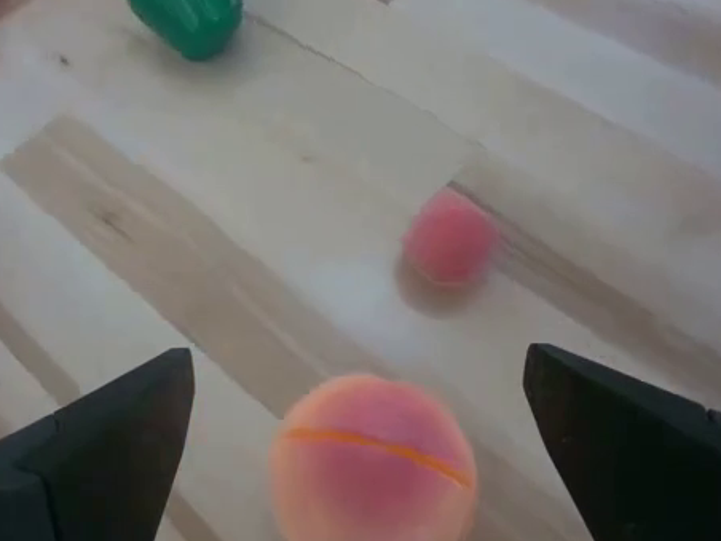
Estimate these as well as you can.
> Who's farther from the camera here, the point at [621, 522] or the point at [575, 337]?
The point at [575, 337].
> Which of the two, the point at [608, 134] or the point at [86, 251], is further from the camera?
The point at [608, 134].
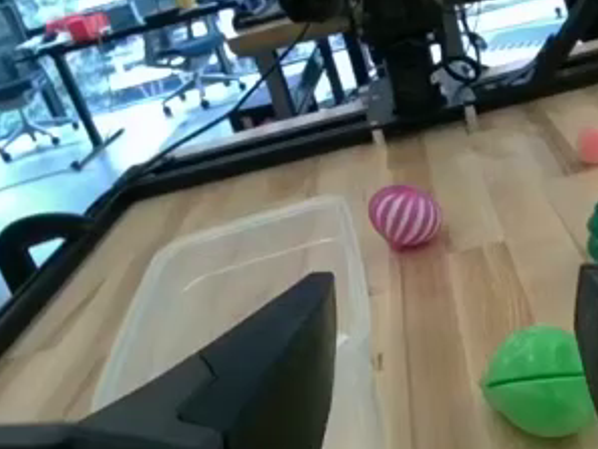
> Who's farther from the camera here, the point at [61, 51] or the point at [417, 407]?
The point at [61, 51].
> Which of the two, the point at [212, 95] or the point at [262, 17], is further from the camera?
The point at [212, 95].
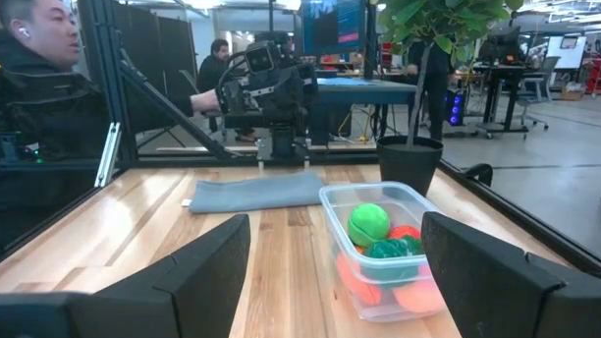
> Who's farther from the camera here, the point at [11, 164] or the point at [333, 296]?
The point at [11, 164].
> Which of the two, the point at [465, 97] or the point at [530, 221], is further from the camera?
The point at [465, 97].
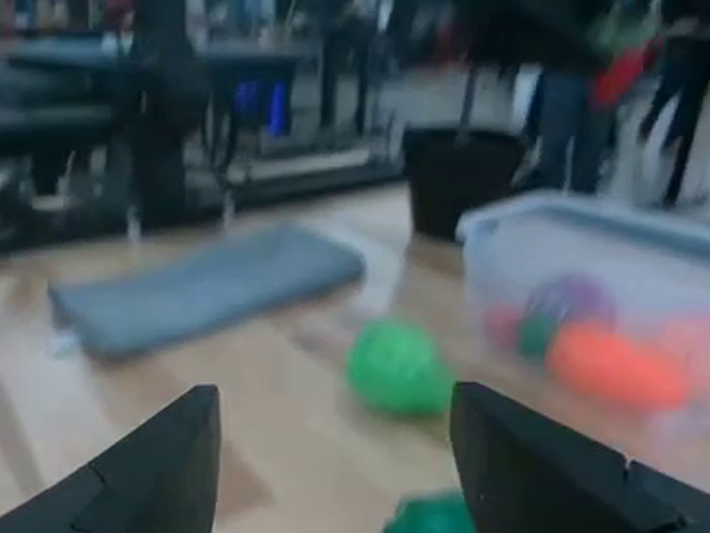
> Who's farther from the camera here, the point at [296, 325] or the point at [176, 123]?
The point at [176, 123].
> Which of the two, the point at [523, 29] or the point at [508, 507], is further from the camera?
The point at [523, 29].
